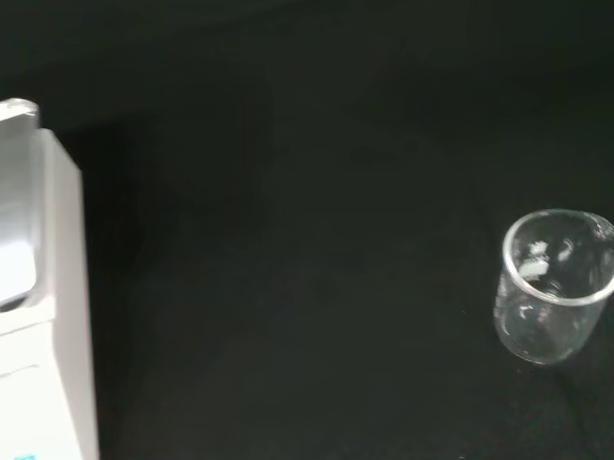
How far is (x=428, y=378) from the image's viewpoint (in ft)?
1.167

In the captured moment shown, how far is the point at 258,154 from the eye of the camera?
0.468 metres

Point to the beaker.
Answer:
(559, 286)

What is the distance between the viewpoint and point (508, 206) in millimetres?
414

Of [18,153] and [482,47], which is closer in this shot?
[18,153]

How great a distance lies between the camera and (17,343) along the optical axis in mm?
344

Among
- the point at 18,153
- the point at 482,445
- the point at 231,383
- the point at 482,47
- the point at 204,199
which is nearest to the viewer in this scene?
the point at 482,445

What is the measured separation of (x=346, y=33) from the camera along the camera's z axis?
1.745 feet

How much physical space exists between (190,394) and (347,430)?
0.092 m

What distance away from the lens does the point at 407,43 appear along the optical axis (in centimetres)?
51.5

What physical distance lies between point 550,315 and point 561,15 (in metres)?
0.304

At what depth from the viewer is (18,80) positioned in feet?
1.820

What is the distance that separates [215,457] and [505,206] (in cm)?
23.3

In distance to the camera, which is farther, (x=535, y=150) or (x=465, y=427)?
(x=535, y=150)

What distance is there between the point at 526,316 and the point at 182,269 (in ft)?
0.703

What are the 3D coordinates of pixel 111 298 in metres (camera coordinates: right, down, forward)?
(-0.125, 0.044, 0.414)

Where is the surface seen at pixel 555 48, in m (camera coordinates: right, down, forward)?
(0.187, -0.137, 0.489)

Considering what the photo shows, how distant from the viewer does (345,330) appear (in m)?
0.379
